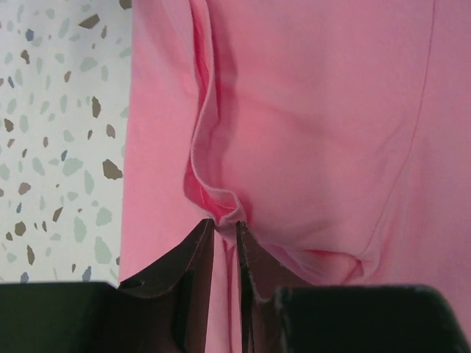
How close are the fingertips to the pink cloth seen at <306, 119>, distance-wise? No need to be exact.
3 in
